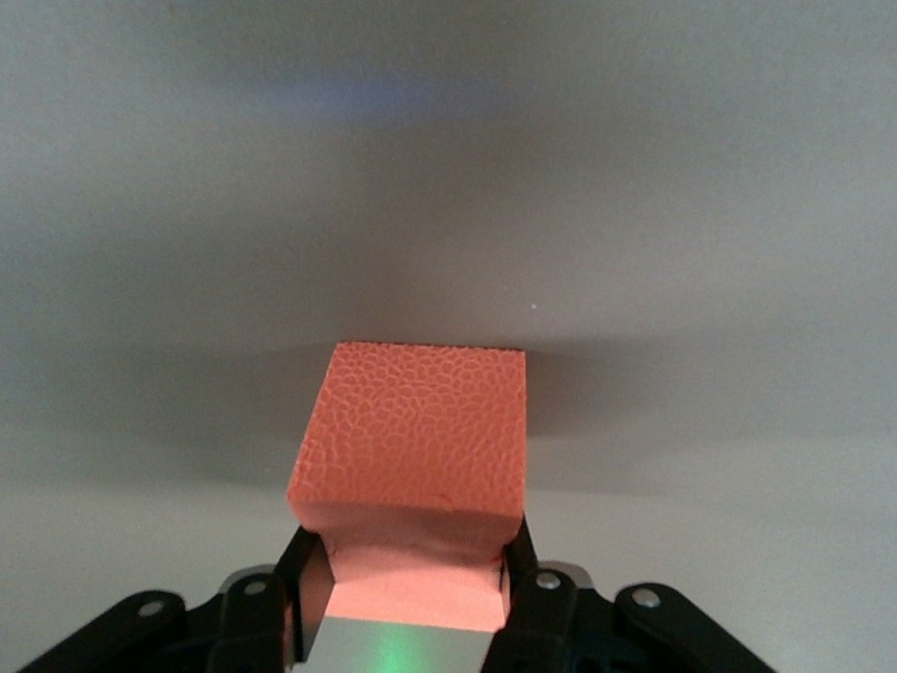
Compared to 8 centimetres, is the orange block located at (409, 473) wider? nope
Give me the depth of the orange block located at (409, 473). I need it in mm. 134 millimetres
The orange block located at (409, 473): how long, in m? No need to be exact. 0.09 metres
